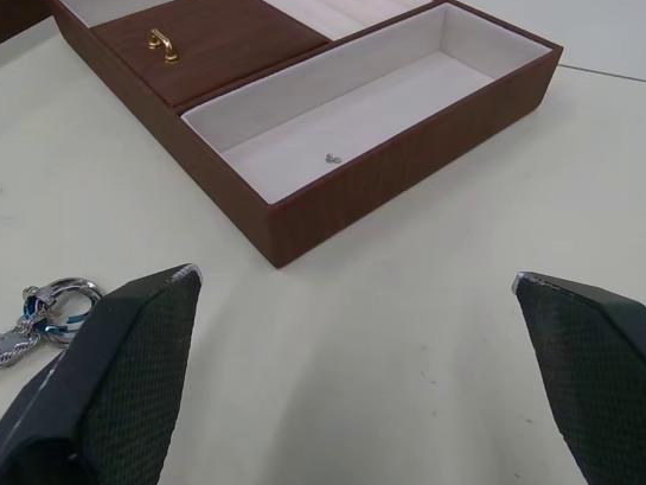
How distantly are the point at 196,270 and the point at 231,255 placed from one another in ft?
0.193

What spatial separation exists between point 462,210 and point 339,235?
0.158 ft

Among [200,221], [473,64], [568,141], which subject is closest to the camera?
[200,221]

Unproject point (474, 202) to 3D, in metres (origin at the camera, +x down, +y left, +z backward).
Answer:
(-0.015, -0.058, -0.176)

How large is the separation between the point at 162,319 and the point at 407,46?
191mm

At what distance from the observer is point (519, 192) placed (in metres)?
0.179

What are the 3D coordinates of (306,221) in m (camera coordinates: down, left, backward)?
(-0.007, 0.005, -0.148)

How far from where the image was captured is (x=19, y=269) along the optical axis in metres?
0.156

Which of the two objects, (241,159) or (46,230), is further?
(241,159)

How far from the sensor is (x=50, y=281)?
6.00 inches

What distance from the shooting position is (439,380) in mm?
129

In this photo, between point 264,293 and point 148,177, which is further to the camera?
point 148,177

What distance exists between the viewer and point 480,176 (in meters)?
0.185

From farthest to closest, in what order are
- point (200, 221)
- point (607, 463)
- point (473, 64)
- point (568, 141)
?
point (473, 64) > point (568, 141) > point (200, 221) > point (607, 463)

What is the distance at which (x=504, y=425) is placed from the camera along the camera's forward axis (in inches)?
4.69

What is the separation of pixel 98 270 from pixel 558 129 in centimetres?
19.7

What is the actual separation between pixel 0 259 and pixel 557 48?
0.230 metres

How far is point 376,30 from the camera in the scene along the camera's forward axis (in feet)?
0.670

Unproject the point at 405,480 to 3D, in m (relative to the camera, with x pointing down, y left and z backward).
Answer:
(0.059, -0.020, -0.113)

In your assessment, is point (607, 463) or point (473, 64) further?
point (473, 64)

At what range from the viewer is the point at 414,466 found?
115 millimetres

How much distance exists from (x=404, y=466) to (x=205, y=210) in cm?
11.1

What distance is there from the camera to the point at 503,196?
7.01 inches
